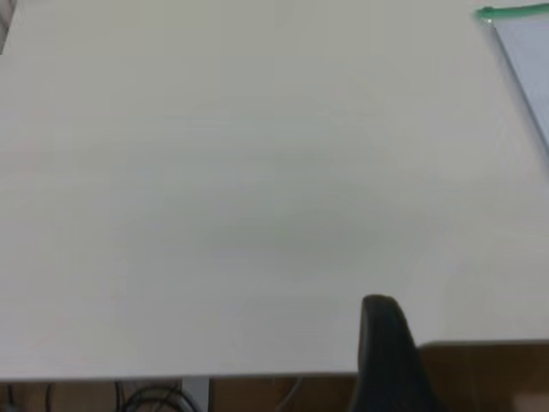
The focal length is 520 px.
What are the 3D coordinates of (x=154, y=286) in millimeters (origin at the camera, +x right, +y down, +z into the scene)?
(-118, 70, 495)

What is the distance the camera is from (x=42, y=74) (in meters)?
0.61

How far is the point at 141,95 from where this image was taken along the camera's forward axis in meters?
0.59

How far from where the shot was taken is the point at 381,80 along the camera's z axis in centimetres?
59.6

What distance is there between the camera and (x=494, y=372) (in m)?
1.12

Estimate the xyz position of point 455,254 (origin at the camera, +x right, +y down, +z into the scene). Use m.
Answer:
(0.166, 0.040, 0.501)

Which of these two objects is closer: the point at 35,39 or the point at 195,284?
the point at 195,284

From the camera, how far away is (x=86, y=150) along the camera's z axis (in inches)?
22.16

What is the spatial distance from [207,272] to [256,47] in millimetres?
283

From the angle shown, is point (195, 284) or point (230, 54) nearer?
point (195, 284)

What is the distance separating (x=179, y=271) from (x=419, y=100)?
318 millimetres

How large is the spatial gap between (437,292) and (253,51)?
0.34 meters

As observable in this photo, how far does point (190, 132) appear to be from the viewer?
57.0cm

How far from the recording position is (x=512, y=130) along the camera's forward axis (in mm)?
562

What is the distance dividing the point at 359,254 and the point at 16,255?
33.0 cm

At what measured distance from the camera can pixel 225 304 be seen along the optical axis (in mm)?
486

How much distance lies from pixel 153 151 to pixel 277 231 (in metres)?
0.16

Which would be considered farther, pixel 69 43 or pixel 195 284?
pixel 69 43

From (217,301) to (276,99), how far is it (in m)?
0.24

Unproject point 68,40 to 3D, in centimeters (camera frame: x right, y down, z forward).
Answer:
(-25.3, -20.5, 63.2)

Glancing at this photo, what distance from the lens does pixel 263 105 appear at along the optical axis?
1.917 feet
